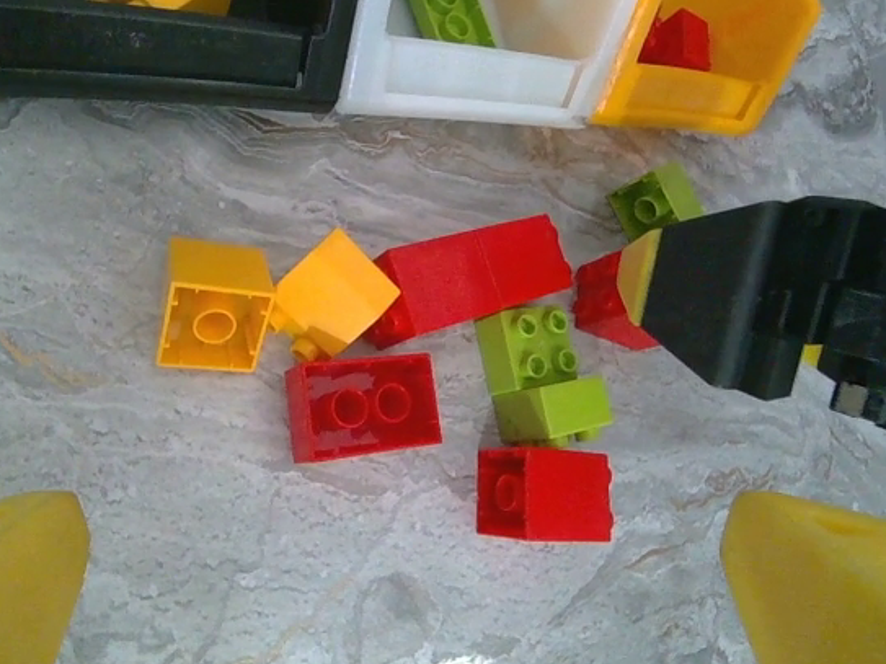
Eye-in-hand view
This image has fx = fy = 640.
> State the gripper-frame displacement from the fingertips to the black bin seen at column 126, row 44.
Left 3.3 inches, up 2.2 inches and forward 5.3 inches
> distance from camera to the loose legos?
9.2 inches
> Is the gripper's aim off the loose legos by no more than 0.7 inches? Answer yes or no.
No
